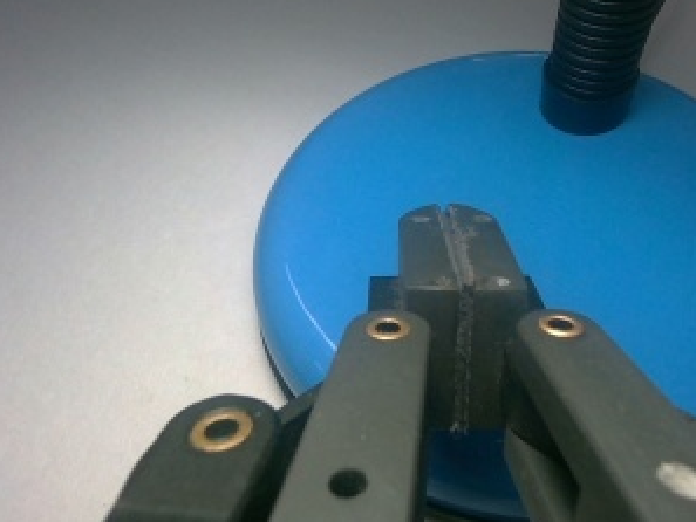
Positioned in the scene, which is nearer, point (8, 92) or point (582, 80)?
point (582, 80)

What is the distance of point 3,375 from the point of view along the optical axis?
0.501ft

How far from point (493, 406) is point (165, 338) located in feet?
0.334

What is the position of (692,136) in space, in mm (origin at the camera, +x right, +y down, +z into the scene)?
(90, -33, 123)

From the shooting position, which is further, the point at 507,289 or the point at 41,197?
the point at 41,197

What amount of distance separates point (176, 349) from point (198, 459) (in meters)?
0.097

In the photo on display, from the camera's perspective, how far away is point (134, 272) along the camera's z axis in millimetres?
165

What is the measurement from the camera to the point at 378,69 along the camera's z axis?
0.200 metres

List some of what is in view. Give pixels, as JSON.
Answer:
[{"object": "small dark block", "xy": [380, 293]}]

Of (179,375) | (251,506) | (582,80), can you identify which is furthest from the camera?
(179,375)

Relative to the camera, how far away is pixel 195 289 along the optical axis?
0.157 m

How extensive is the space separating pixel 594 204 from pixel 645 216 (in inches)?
0.47

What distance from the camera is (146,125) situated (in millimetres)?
206

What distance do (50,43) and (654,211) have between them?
0.269 meters

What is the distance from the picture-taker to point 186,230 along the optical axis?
6.73 inches

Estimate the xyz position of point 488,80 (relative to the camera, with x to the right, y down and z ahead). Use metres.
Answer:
(0.042, -0.054, 0.148)

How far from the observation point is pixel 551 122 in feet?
0.437

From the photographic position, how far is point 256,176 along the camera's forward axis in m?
0.179
